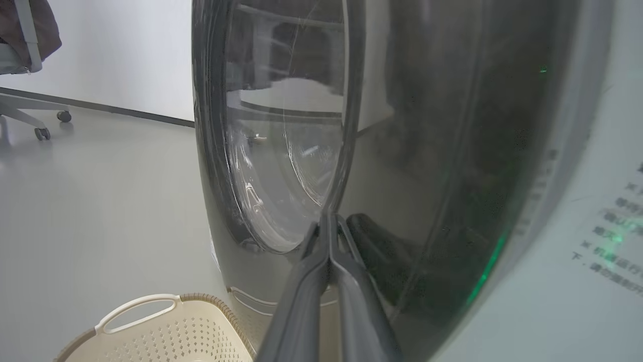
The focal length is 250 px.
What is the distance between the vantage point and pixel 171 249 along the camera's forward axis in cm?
60.8

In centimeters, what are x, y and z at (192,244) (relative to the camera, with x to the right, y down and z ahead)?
(-33.2, 16.7, 63.6)

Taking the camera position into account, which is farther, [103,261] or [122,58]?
[122,58]

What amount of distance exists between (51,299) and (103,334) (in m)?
0.235

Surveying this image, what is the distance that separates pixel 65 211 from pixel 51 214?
0.030 metres

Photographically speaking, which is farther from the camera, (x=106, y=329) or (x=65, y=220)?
(x=65, y=220)

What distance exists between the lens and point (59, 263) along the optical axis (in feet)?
1.657

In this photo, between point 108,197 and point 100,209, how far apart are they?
0.200 ft

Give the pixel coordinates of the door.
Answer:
[282,151]

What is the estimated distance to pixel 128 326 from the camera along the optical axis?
0.345 meters

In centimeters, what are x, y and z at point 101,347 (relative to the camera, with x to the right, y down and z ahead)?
(-30.8, 23.6, 32.6)

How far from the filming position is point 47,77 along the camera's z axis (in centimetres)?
131.0

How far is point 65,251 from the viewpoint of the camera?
53.6 cm

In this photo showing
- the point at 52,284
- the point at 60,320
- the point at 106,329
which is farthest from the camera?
the point at 52,284

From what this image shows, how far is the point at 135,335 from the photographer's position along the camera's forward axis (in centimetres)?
35.6

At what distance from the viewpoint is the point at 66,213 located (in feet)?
2.098

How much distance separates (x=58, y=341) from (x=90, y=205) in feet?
1.407

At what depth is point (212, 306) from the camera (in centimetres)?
36.5
